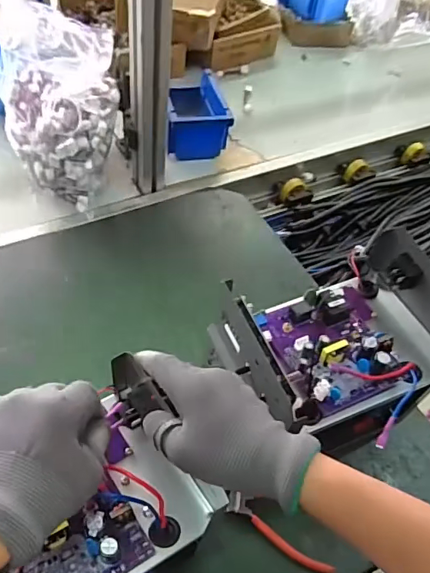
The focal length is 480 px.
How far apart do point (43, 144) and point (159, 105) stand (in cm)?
16.3

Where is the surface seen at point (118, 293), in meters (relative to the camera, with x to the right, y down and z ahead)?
(-0.132, 0.020, 0.675)

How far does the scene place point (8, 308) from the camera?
0.641 meters

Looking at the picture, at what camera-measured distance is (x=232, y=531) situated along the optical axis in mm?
469

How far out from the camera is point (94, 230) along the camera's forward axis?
29.70 inches

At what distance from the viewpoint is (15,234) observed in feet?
2.413

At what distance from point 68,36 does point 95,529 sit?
637 mm

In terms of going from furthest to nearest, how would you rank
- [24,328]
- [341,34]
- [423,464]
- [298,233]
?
[341,34], [298,233], [24,328], [423,464]

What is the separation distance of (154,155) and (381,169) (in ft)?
1.654

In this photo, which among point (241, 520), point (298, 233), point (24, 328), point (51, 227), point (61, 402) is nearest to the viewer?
point (61, 402)

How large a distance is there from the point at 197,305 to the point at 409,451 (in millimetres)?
327

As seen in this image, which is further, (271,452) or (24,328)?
(24,328)

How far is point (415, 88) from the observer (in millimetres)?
1263

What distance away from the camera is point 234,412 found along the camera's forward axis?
1.045 ft

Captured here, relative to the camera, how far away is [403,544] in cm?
30.2

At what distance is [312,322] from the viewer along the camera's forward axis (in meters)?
0.505

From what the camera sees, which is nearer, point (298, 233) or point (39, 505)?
point (39, 505)

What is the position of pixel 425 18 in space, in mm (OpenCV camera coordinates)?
(445, -532, 1192)

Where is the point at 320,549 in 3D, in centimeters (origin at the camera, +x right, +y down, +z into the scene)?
(11.7, 29.0, 47.7)

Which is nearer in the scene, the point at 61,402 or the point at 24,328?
the point at 61,402

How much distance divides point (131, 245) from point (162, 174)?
12.6 centimetres

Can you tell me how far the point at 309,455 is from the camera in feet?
0.992

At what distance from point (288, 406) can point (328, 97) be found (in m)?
0.947
